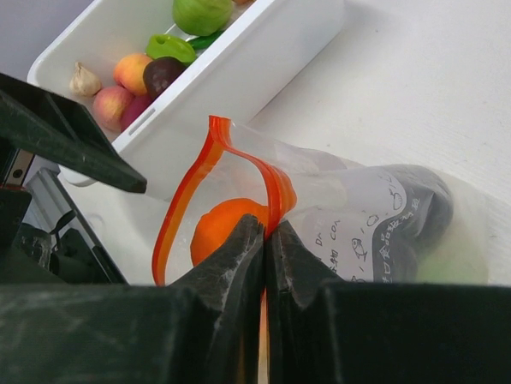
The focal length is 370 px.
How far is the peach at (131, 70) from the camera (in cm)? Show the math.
Real span ≈ 6.1 cm
Edges: (129, 90), (134, 53)
Span in pixels = √((134 − 129)² + (90 − 53)²) = 37 px
Depth = focal length × real span / span in pixels = 370 × 6.1 / 37 = 61.0 cm
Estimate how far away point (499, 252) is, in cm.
32.7
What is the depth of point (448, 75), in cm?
41.9
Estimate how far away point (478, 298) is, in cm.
3.4
